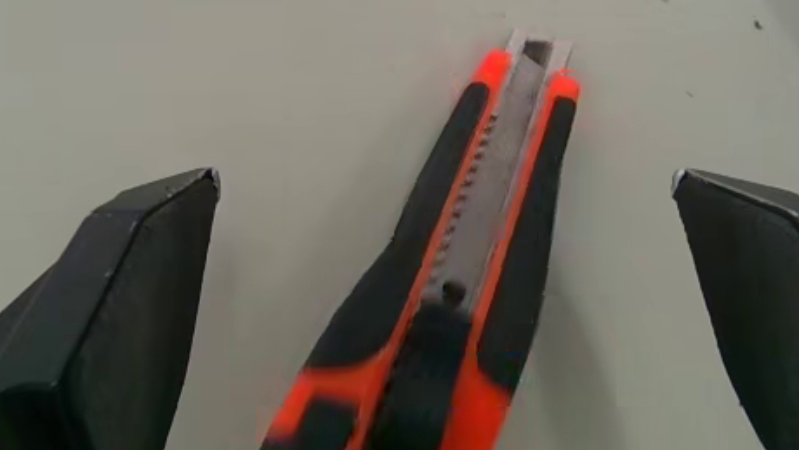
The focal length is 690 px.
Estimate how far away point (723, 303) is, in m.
0.089
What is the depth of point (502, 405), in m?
0.122
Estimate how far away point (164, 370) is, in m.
0.077
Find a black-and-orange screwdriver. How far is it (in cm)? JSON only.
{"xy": [388, 421], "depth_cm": 11.4}
